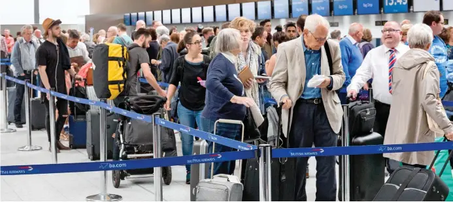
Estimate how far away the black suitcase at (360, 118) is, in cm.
569.5
